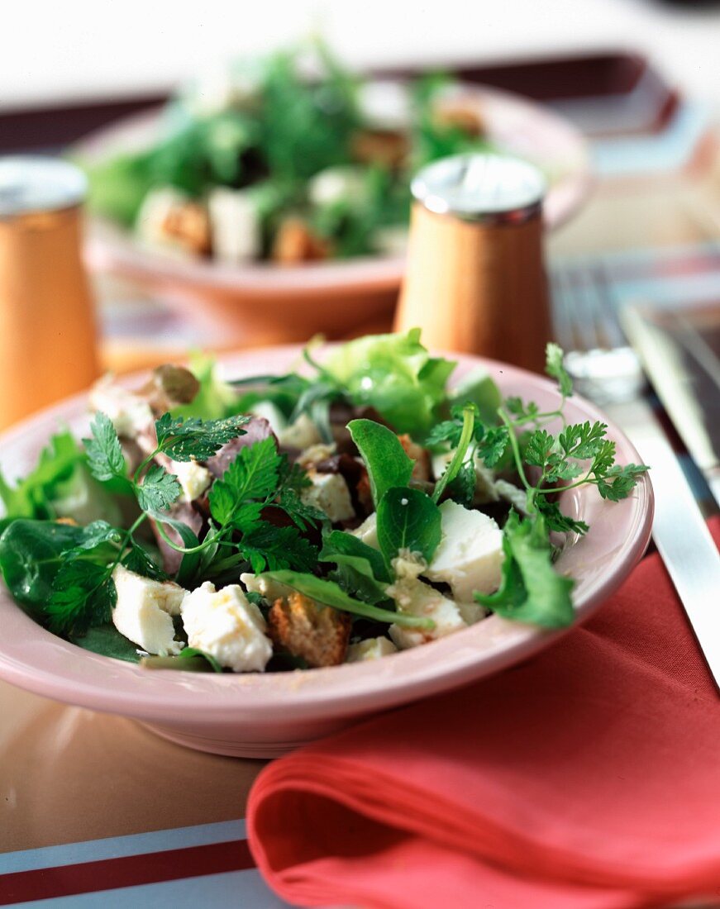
How wide is the copper salt shaker located at (x=479, y=259), for grasping purposes?
Roughly 0.050 meters.
From this photo, how wide is the crumbled white cheese located at (x=467, y=553)?
Roughly 0.028 meters.
Tell me how long the crouton located at (x=309, y=630) is, end to end.
Roughly 0.025 meters.
What is the depth value of the pink bowl located at (x=322, y=283)?
Roughly 0.712 meters.
